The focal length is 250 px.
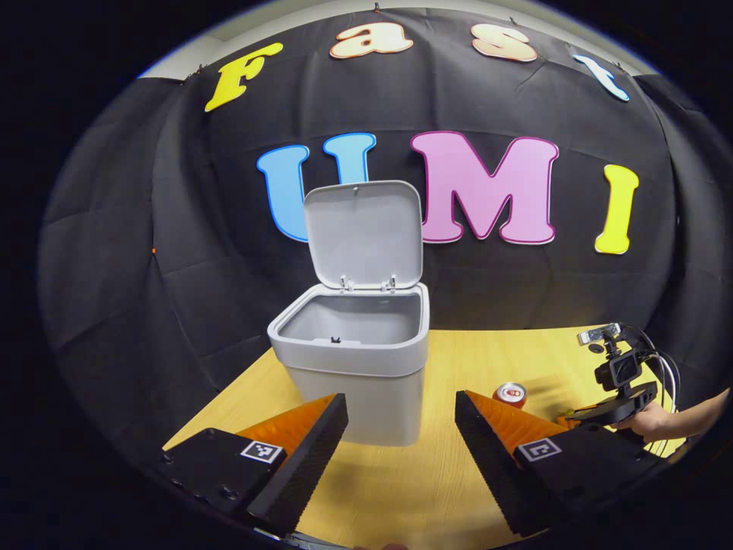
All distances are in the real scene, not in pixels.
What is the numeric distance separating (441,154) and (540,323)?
0.638m

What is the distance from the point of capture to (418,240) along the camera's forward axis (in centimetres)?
37.9

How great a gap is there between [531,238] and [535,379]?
15.83 inches

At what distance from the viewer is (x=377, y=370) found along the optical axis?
0.254 m

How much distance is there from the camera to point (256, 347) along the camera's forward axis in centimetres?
93.8

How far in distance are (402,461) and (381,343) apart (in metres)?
0.283

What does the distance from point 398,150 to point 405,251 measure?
297 millimetres

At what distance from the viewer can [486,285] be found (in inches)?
23.65

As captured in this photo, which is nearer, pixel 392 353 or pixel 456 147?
pixel 392 353

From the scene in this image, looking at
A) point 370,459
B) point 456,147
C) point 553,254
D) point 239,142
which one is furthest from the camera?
point 239,142

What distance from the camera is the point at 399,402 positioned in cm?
28.0

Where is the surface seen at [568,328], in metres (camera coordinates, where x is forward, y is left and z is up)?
(0.593, -0.670, -0.205)

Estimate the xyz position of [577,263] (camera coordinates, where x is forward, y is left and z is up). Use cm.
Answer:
(48.0, -56.9, 4.3)

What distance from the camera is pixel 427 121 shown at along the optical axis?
441 mm

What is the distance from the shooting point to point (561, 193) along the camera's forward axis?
1.362ft

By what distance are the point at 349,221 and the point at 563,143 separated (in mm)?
552

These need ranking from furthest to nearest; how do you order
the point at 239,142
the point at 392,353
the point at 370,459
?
the point at 239,142 > the point at 370,459 > the point at 392,353

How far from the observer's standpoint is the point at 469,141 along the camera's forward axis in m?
0.435

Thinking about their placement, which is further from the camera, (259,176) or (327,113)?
(259,176)

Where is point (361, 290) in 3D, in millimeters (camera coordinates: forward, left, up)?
(437, 9, -32)

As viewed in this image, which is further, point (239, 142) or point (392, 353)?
point (239, 142)

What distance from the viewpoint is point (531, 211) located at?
18.18 inches

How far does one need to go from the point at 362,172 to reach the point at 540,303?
2.117ft
